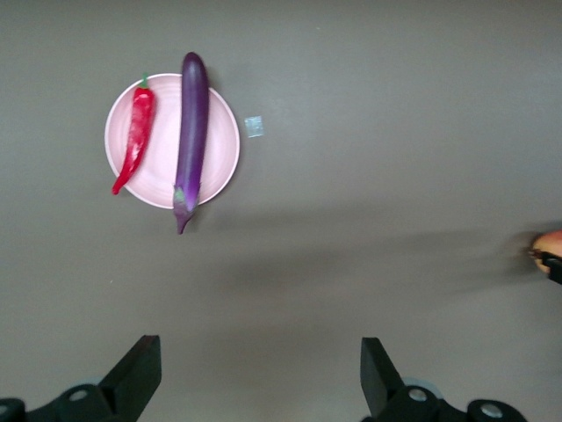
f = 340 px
Camera-to-pink plate at 173,141 range (centimetres)? Round it.
53

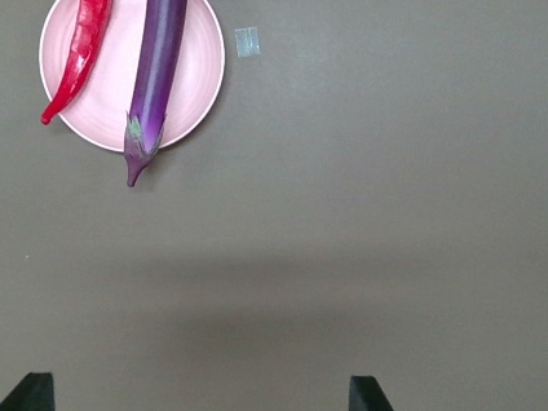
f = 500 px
Camera-to-point at 374,135 range (centimetres)? Round it.
55

